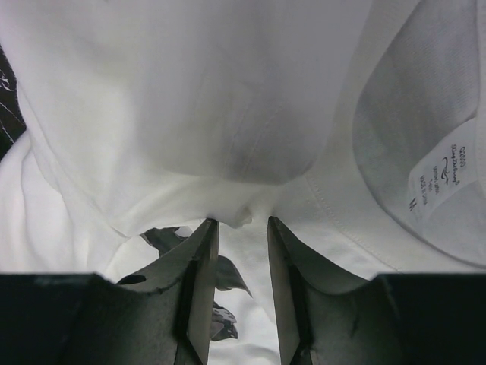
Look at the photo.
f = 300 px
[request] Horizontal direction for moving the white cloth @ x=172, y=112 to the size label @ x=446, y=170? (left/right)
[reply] right
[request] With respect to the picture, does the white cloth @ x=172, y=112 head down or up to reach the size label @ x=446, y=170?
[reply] down
